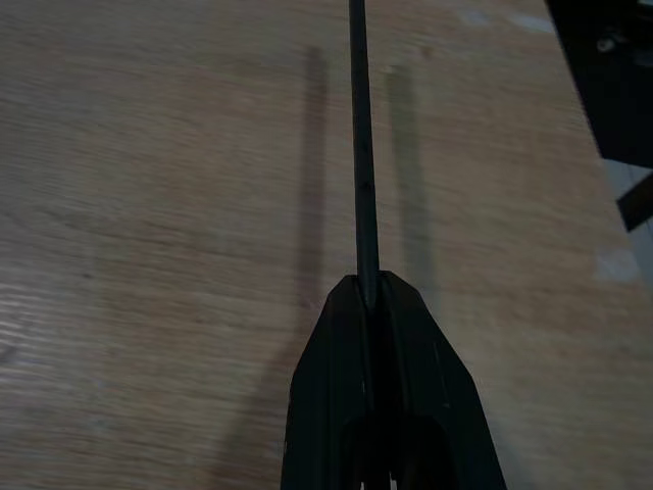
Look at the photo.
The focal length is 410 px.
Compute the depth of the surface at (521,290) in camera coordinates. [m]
around 0.141 metres
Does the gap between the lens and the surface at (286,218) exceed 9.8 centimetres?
yep
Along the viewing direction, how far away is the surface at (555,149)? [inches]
around 7.1 inches
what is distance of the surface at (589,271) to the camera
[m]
around 0.149 metres
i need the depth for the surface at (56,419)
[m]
around 0.107 metres
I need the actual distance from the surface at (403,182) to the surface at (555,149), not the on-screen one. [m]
around 0.075 metres
